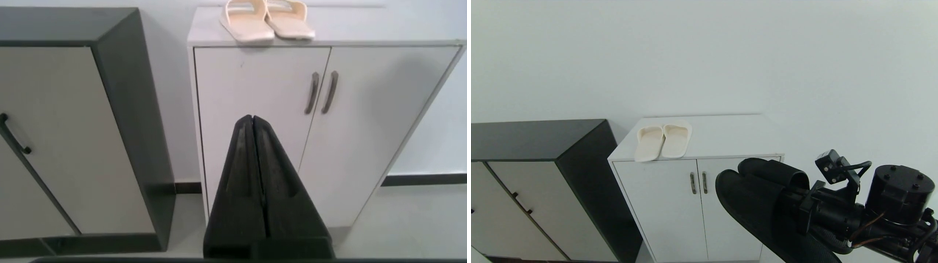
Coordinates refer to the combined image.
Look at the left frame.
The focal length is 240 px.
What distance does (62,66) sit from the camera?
1.392ft

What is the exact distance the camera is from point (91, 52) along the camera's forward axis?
16.18 inches

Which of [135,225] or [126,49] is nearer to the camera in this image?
[126,49]

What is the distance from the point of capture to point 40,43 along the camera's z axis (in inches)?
16.29

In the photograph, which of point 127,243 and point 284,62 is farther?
point 127,243

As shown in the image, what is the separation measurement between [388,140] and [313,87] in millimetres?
259

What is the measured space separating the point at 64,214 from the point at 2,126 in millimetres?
292

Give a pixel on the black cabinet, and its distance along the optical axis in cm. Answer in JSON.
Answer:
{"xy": [71, 109], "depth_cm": 47.2}

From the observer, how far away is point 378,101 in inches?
19.22

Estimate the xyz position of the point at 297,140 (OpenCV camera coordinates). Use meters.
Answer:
(0.143, 0.021, 0.532)

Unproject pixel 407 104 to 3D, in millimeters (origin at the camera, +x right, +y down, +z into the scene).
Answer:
(365, -56, 498)

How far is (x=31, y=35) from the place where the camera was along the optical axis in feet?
1.406

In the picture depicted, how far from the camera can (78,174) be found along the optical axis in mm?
572

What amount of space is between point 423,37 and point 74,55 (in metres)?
0.617

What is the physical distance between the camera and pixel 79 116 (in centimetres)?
48.2

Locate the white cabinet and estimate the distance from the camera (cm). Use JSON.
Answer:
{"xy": [248, 101], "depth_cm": 46.0}

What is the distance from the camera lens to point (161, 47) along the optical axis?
0.637 meters

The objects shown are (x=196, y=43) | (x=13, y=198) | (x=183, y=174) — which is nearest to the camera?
(x=196, y=43)

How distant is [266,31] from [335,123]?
25.6 cm
